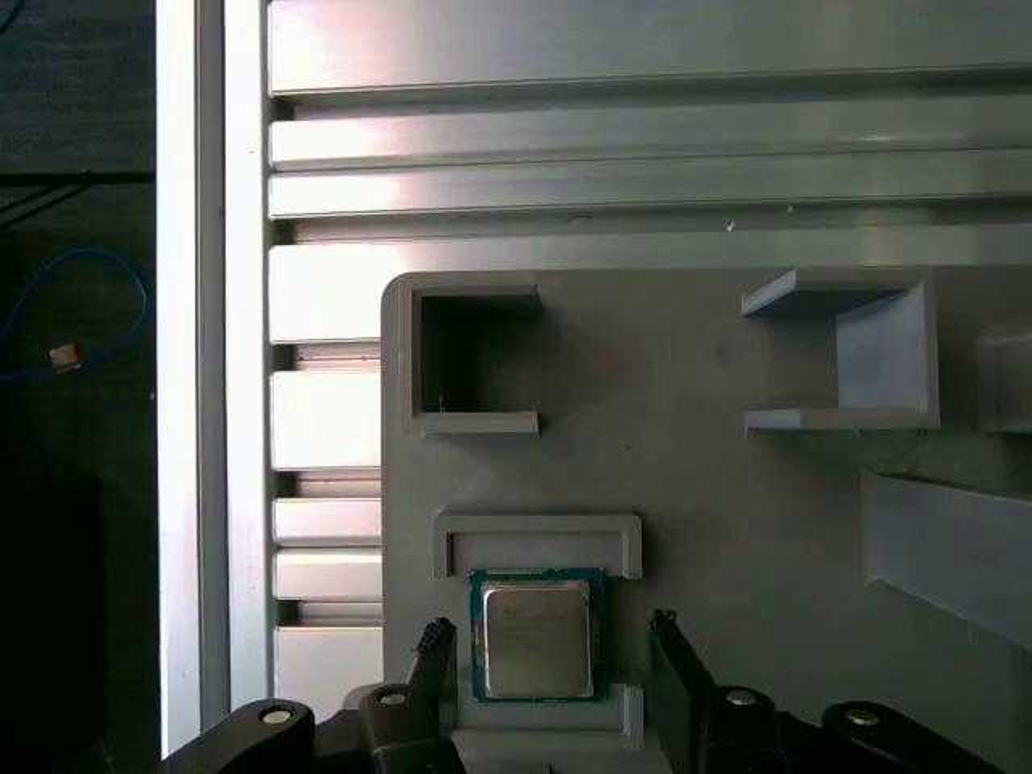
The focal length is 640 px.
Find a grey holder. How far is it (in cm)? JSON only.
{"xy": [879, 307], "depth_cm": 16.3}
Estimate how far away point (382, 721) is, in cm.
9.9
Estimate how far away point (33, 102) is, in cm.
112.2
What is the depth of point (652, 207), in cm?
19.7
